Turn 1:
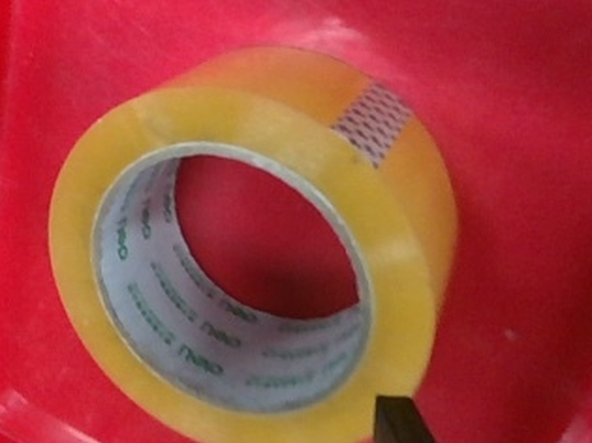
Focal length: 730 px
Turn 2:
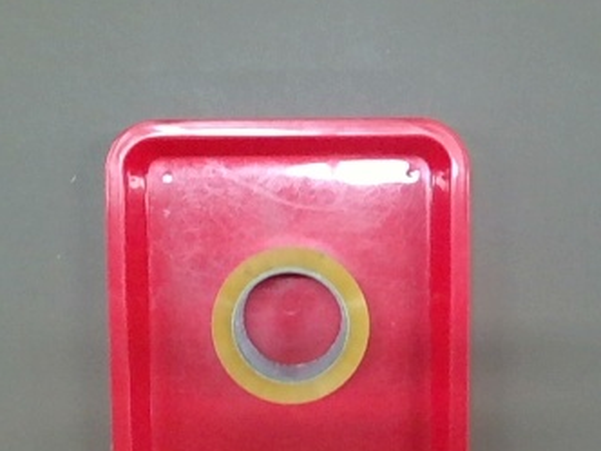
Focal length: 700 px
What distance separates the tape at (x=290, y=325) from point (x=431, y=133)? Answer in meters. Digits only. 0.180
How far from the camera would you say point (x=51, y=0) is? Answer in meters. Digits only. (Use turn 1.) 0.232
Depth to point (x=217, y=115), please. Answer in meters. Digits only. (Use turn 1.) 0.174
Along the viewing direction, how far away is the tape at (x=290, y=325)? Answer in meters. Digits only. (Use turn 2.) 0.542
